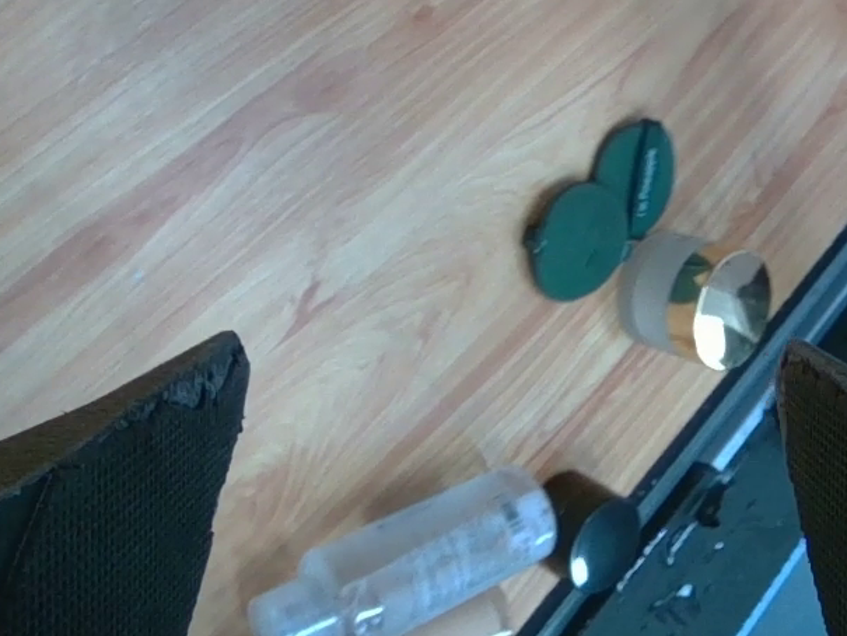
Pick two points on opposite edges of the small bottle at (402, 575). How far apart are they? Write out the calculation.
Actual span ≈ 3.9 cm
Edges: (376, 522), (426, 621)
Apparent span = √((426 - 376)² + (621 - 522)²) = 111 px
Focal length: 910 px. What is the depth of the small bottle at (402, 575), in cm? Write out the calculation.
Depth = focal length × actual span / apparent span = 910 × 3.9 / 111 = 32.0 cm
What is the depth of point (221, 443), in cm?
13.8
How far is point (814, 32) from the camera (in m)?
0.482
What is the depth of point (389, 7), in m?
0.315
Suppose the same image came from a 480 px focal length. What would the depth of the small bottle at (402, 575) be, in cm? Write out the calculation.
Depth = focal length × actual span / apparent span = 480 × 3.9 / 111 = 16.9 cm
